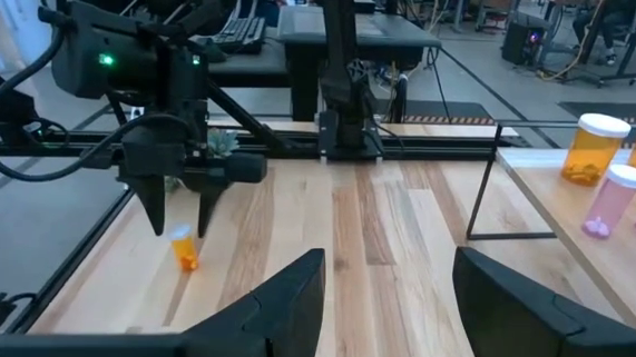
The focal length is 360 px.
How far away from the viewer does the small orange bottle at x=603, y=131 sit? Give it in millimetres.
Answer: Approximately 354 millimetres.
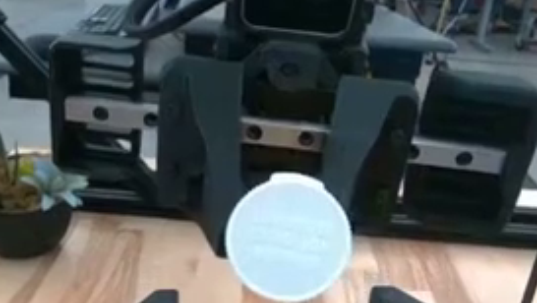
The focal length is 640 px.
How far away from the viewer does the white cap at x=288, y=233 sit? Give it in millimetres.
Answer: Approximately 132 millimetres.
